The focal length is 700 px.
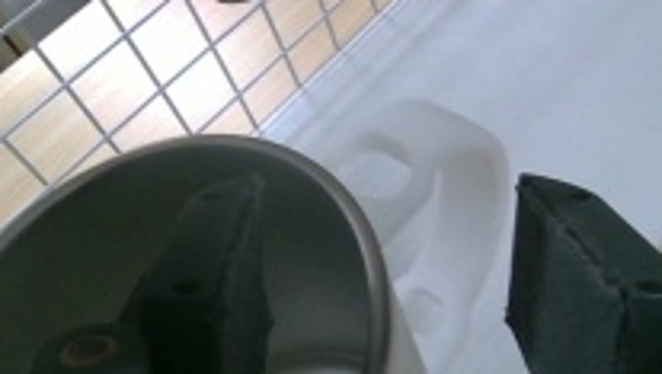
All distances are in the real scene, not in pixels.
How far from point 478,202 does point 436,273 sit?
0.029 meters

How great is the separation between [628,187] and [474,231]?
5.0cm

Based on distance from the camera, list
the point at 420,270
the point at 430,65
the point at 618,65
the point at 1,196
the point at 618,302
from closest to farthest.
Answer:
the point at 618,302, the point at 420,270, the point at 618,65, the point at 430,65, the point at 1,196

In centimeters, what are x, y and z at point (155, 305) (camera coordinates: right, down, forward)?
(-1.8, 1.2, 7.3)

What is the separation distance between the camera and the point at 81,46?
0.372m

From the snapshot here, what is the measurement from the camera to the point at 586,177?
0.744 ft

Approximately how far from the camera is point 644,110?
0.771ft

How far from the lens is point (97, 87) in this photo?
34.5 centimetres

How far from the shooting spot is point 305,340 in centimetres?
18.1

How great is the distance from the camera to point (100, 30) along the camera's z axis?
0.377 meters

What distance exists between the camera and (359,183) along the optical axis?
253mm

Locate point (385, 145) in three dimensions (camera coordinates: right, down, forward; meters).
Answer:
(0.020, -0.015, 0.259)

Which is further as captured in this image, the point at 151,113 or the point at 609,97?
the point at 151,113

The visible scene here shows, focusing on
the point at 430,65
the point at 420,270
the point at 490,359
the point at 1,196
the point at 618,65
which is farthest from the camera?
the point at 1,196

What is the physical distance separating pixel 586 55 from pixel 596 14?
2.3 centimetres

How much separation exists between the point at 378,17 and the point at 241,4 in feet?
0.294

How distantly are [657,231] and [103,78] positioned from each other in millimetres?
263

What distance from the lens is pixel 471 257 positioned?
22.3 centimetres

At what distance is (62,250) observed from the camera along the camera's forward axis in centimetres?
15.9

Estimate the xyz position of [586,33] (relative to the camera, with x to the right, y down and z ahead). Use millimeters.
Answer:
(97, -58, 263)

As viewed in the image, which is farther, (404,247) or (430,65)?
(430,65)

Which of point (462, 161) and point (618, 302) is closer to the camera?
point (618, 302)

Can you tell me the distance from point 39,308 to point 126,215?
28 millimetres
